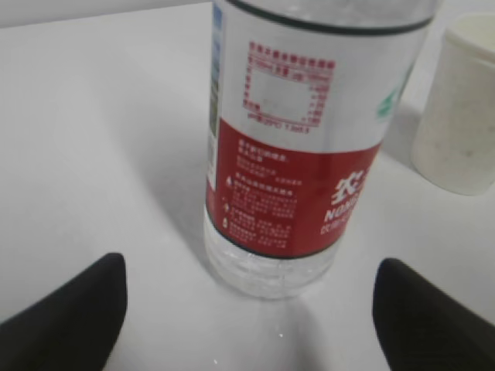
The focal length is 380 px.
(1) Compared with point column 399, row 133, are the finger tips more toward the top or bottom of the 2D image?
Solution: bottom
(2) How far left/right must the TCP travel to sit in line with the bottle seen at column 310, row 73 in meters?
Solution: right by 0.013
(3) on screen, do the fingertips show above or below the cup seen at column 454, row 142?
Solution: below
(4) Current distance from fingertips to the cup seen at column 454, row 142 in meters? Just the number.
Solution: 0.140
